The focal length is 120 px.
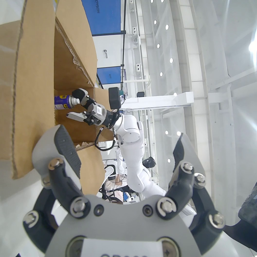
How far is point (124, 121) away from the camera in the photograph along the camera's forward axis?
1.461 ft

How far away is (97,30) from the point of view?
2402 millimetres

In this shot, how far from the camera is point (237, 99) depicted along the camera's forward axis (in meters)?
3.644

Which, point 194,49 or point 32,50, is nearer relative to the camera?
point 32,50

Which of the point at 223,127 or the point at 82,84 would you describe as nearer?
the point at 82,84

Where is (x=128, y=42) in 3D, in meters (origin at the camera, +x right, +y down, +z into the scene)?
(-0.020, -4.355, 5.744)

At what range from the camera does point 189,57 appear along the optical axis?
15.027ft

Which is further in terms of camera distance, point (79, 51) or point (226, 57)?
point (226, 57)

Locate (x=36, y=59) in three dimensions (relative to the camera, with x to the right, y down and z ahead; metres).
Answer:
(-0.090, -0.067, 0.104)

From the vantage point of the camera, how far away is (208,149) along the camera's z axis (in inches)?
187.31

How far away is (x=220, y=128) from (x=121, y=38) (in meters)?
4.483

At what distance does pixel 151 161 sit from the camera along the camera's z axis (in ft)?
6.869

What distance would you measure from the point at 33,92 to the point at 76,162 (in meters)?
0.076

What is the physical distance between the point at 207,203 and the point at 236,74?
5.110 meters

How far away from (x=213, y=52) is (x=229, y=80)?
4.139ft

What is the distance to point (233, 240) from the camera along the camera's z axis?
0.317 m

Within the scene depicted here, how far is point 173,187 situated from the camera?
0.231 ft
